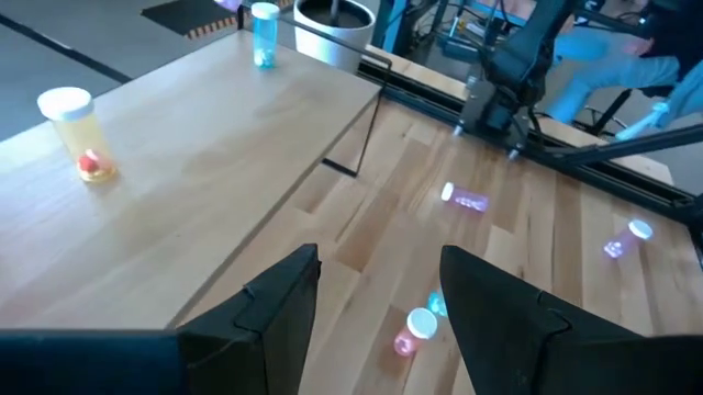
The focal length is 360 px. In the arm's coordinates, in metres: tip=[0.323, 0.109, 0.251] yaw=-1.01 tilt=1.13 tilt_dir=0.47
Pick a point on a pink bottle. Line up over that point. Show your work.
Pink bottle: pixel (419, 330)
Where the gripper would land: (333, 385)
Gap right in the image ≈ 0.087 m
Gap up in the image ≈ 0.076 m
Image right, in the arm's axes = (cos(yaw), sin(yaw)) = (cos(-1.01), sin(-1.01)) = (0.532, -0.847)
Image up, in the arm's axes = (-sin(yaw), cos(yaw)) = (0.847, 0.532)
Move = gap right × image right + gap up × image up = 0.087 × (0.532, -0.847) + 0.076 × (0.847, 0.532) = (0.111, -0.033) m
Target = tip + move = (0.323, 0.109) + (0.111, -0.033) = (0.434, 0.076) m
Length of the move = √(0.111² + (-0.033)²) = 0.116 m
Lined up before moving (within 0.02 m)? 0.116 ≥ 0.02, so no
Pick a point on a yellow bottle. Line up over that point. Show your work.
Yellow bottle: pixel (67, 105)
Where the gripper would land: (333, 385)
Gap right in the image ≈ -0.175 m
Gap up in the image ≈ 0.124 m
Image right, in the arm's axes = (cos(yaw), sin(yaw)) = (cos(-1.01), sin(-1.01)) = (0.532, -0.847)
Image up, in the arm's axes = (-sin(yaw), cos(yaw)) = (0.847, 0.532)
Move = gap right × image right + gap up × image up = -0.175 × (0.532, -0.847) + 0.124 × (0.847, 0.532) = (0.012, 0.214) m
Target = tip + move = (0.323, 0.109) + (0.012, 0.214) = (0.335, 0.323) m
Length of the move = √(0.012² + 0.214²) = 0.214 m
Lined up before moving (within 0.02 m)? 0.214 ≥ 0.02, so no
